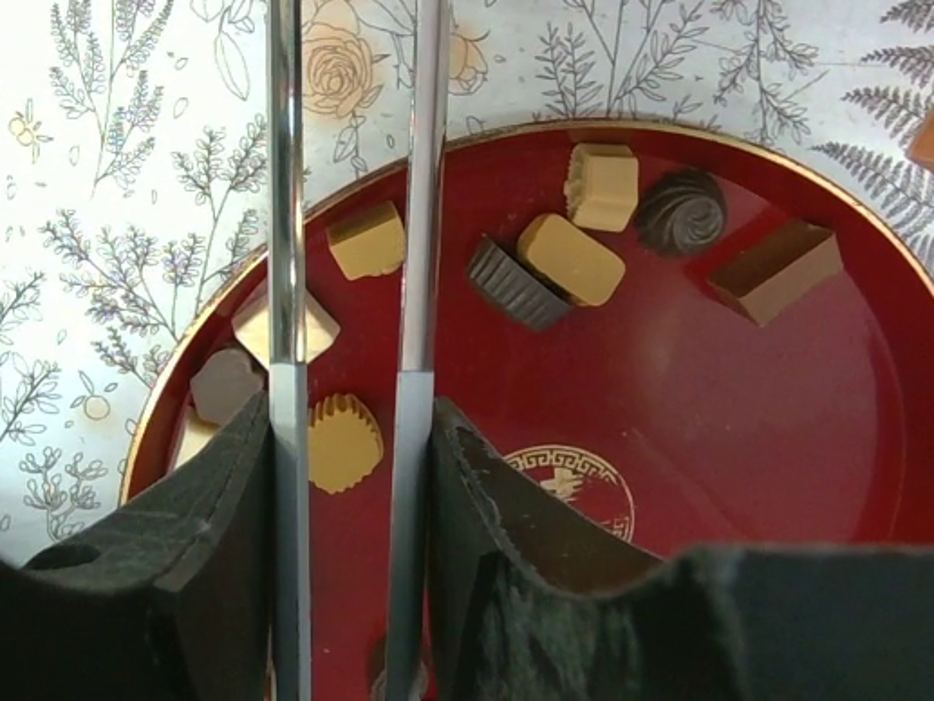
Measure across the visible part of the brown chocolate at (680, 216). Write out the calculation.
Physical size ≈ 2.7 cm
Edges: (680, 170), (680, 257)
Size in the image = 257 − 170 = 87 px
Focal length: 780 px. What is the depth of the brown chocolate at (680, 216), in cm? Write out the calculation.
Depth = focal length × physical size ÷ size in the image = 780 × 2.7 ÷ 87 = 24.2 cm
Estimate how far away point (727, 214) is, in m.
0.24
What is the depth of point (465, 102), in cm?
24.7
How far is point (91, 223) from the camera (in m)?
0.25
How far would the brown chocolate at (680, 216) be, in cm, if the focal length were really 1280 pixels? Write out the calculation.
Depth = focal length × physical size ÷ size in the image = 1280 × 2.7 ÷ 87 = 39.7 cm
